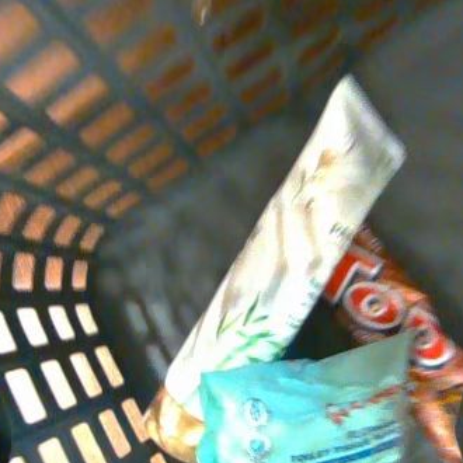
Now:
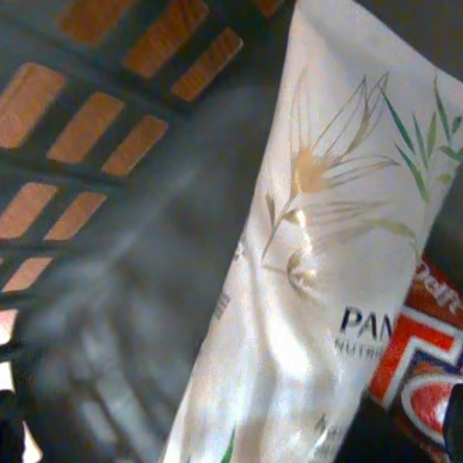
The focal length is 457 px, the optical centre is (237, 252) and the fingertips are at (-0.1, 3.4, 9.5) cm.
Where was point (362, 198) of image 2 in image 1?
[348, 175]
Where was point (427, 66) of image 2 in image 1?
[383, 125]
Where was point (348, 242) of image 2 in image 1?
[340, 193]
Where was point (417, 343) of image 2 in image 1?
[358, 264]
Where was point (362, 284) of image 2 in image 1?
[344, 212]
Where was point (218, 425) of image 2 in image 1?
[247, 293]
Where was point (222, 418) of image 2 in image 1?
[251, 288]
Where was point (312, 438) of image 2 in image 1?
[306, 289]
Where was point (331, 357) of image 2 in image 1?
[322, 247]
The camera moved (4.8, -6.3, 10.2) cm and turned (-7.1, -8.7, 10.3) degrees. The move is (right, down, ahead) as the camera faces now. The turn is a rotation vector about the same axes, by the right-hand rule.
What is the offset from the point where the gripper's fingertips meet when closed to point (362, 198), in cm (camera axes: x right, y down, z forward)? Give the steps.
Match in image 1: (348, 175)
Lens distortion: small
Without the rotation = (348, 175) rotated by (7.1, 8.7, -10.3) degrees = (407, 83)
Disparity in y = 83 - 198 = -115 px
Pixels from centre = 83 - 252 = -169 px
Depth = (focal length * move down - pixels from centre * move ahead) / disparity = (457 * (-6.3) - (-169) * 10.2) / (-115) = (-2879.1 - (-1723.8)) / (-115) = -1155.3 / (-115) = 10.0 cm
Right of the camera = (x - centre x) * depth / focal length = (362 - 237) * 10.0 / 457 = 2.7 cm
Down from the camera = (y - centre y) * depth / focal length = (198 - 252) * 10.0 / 457 = -1.2 cm
Offset = (right, down, depth) - fingertips = (2.7, -1.2, 10.0) - (-0.1, 3.4, 9.5) = (2.8, -4.6, 0.5) cm
Between the fingers? no
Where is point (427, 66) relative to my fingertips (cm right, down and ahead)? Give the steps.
Match in image 1: (383, 125)
Lens distortion: small
Without the rotation = (383, 125) rotated by (7.1, 8.7, -10.3) degrees = (439, 18)
Disparity in y = 18 - 66 = -48 px
Pixels from centre = 18 - 252 = -234 px
Depth = (focal length * move down - pixels from centre * move ahead) / disparity = (457 * (-6.3) - (-234) * 10.2) / (-48) = (-2879.1 - (-2386.8)) / (-48) = -492.3 / (-48) = 10.3 cm
Right of the camera = (x - centre x) * depth / focal length = (427 - 237) * 10.3 / 457 = 4.3 cm
Down from the camera = (y - centre y) * depth / focal length = (66 - 252) * 10.3 / 457 = -4.2 cm
Offset = (right, down, depth) - fingertips = (4.3, -4.2, 10.3) - (-0.1, 3.4, 9.5) = (4.4, -7.6, 0.8) cm
Between the fingers? no
